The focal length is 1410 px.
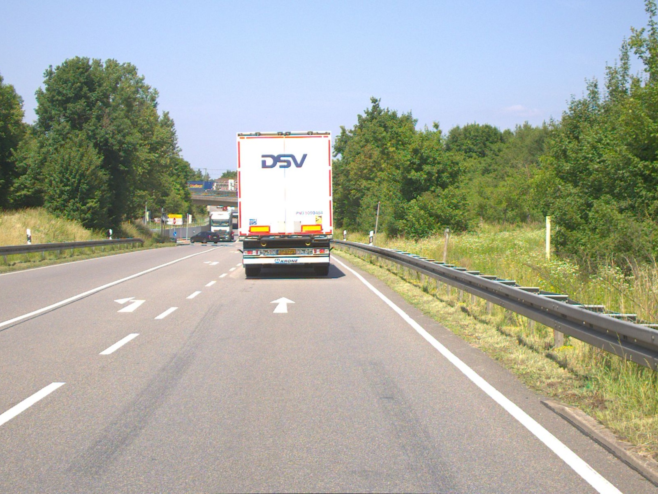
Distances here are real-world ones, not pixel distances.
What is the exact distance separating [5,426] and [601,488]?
4.58m

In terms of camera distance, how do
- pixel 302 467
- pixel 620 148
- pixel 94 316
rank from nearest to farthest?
pixel 302 467, pixel 94 316, pixel 620 148

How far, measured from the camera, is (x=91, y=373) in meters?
14.0

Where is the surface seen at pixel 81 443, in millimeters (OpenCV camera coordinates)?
(-1680, 1325, 9558)

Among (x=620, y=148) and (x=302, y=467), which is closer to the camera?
(x=302, y=467)

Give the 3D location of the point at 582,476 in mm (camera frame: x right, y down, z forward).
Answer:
(1523, 1364, 8476)

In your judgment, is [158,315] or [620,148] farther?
[620,148]

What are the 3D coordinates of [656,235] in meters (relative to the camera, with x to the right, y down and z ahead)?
(5.90, -0.21, 25.44)

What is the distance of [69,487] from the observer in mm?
8127

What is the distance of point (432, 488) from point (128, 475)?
72.5 inches

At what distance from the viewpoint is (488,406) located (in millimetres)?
11610

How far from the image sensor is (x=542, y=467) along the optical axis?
8791mm

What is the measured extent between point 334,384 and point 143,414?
2.67m

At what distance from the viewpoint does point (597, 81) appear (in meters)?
38.8

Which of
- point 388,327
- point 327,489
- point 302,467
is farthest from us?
point 388,327

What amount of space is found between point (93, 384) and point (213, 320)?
8.51 m

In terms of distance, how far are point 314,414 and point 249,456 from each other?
2126 millimetres

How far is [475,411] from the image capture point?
11350 mm

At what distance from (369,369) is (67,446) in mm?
5482

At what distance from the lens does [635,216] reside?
2650cm

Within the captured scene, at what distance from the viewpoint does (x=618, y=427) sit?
993cm

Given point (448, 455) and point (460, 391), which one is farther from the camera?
point (460, 391)

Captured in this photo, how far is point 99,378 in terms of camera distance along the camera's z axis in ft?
44.8
